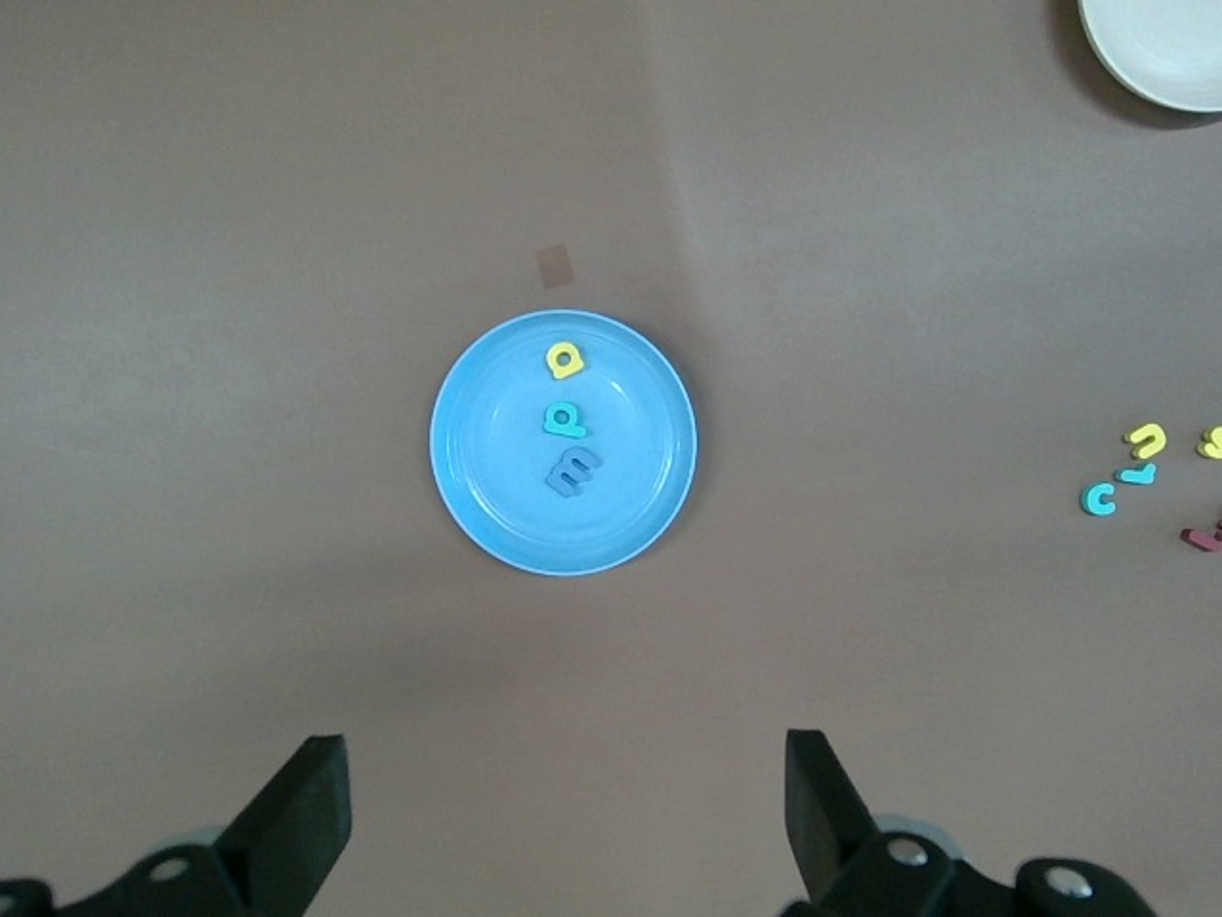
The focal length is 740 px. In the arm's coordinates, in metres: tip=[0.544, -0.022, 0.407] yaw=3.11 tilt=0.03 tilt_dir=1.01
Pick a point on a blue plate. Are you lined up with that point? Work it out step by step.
Blue plate: pixel (632, 497)
Spot straight below the gripper: (613, 486)
Gap right in the picture ≈ 0.014 m
Gap up in the picture ≈ -0.010 m
Picture right, in the arm's axes = (cos(yaw), sin(yaw)) = (cos(3.11), sin(3.11)) = (-1.000, 0.032)
Picture up, in the arm's axes = (-sin(yaw), cos(yaw)) = (-0.032, -1.000)
Move = gap right × picture right + gap up × picture up = 0.014 × (-1.000, 0.032) + (-0.010) × (-0.032, -1.000) = (-0.014, 0.010) m
Goal = tip + move = (0.544, -0.022) + (-0.014, 0.010) = (0.530, -0.012) m
Distance to move = √((-0.014)² + 0.010²) = 0.017 m
Lined up (within 0.02 m)? 0.017 < 0.02, so yes
